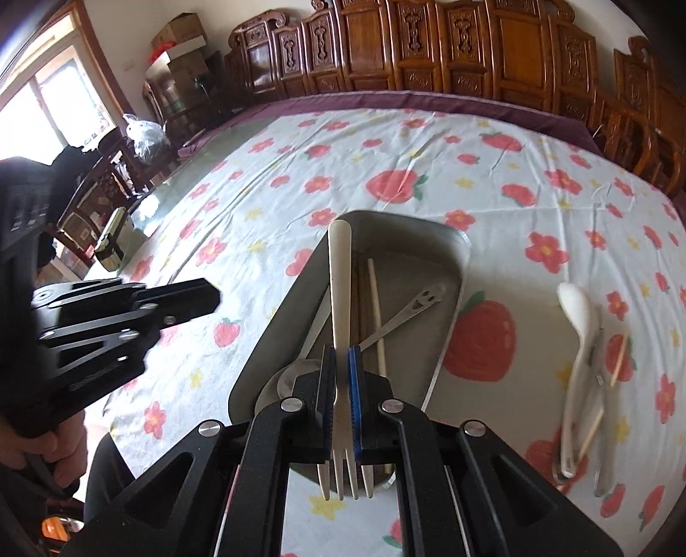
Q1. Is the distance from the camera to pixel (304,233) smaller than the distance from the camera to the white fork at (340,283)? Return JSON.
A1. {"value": false}

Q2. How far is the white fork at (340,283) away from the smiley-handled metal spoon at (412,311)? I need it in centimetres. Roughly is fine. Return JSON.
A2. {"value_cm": 12}

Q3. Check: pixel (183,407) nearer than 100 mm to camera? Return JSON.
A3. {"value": false}

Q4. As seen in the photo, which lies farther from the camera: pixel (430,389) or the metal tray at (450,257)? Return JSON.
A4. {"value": "metal tray at (450,257)"}

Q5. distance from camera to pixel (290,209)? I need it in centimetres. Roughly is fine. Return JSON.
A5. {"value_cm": 35}

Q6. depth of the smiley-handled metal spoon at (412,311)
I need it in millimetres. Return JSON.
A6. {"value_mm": 221}

